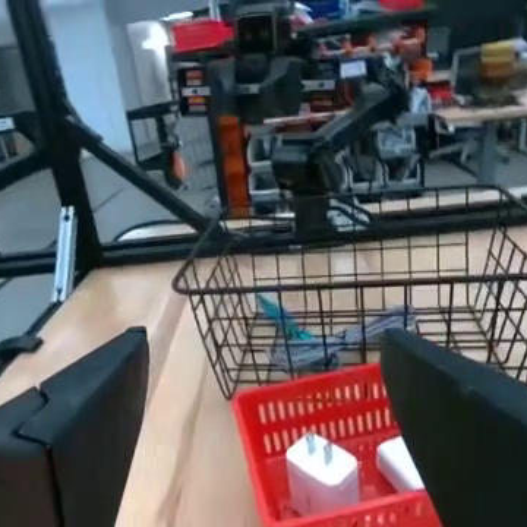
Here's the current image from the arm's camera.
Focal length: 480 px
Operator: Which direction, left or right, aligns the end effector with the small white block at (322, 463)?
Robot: Hmm, right.
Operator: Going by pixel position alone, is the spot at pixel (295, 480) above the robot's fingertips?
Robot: No.
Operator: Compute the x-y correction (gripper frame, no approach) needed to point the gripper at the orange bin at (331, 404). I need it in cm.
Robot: The gripper should go 7.1 centimeters right and 15.6 centimeters down.
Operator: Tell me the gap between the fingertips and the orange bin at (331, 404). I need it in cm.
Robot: 25.3 centimeters in a straight line.
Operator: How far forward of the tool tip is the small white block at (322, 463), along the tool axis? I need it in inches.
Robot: That'd be 4.6 inches.
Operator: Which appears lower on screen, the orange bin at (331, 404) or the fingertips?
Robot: In the photo, the orange bin at (331, 404) appears lower than the fingertips.
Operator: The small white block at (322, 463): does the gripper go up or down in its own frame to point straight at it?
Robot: Move the gripper down.
